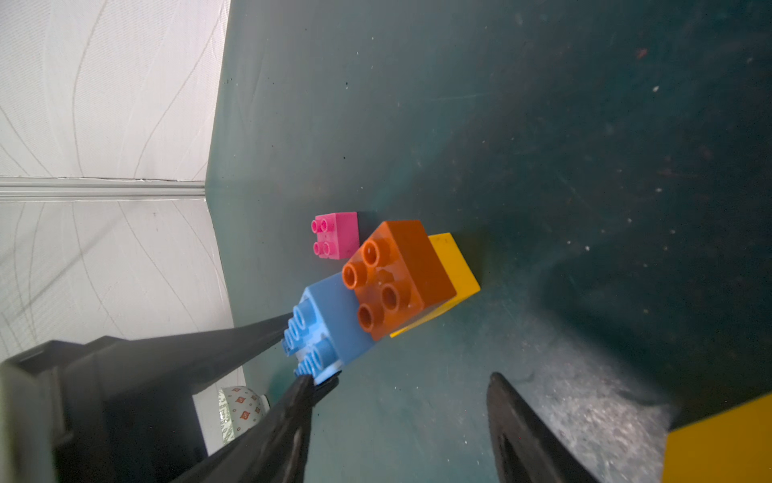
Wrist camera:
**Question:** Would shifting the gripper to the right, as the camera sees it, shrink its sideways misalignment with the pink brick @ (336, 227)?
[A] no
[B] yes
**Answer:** A

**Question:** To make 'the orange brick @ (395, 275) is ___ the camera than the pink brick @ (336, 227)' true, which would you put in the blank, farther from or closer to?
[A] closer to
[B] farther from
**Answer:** A

